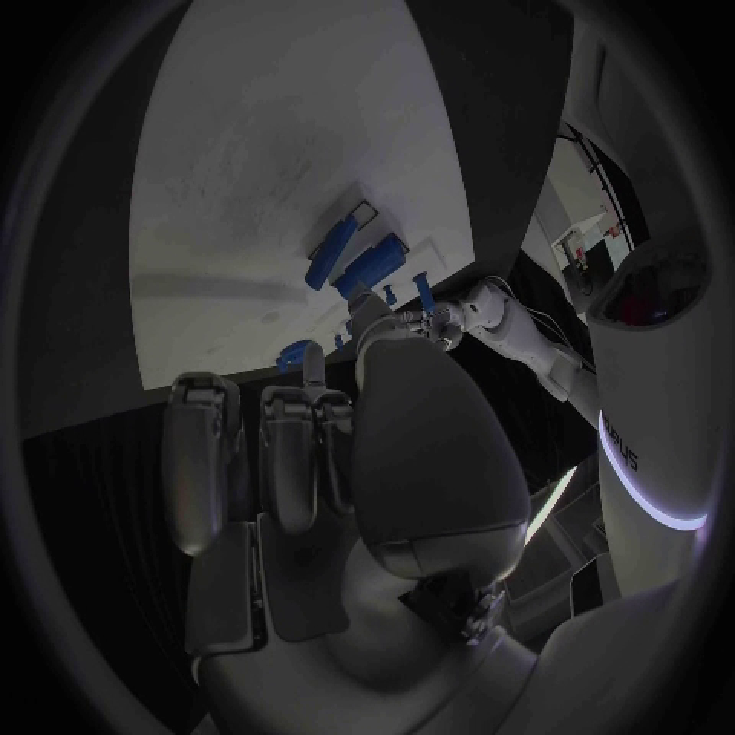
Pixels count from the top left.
The block located at (372, 268) lies at a distance from point (458, 228) of about 124 millimetres.
Of the two, the block located at (372, 268) and point (536, 432), the farther is point (536, 432).
Measured from the camera, point (273, 150) is 70 millimetres away.
Of point (458, 228) and point (311, 323), the camera is closer to point (458, 228).
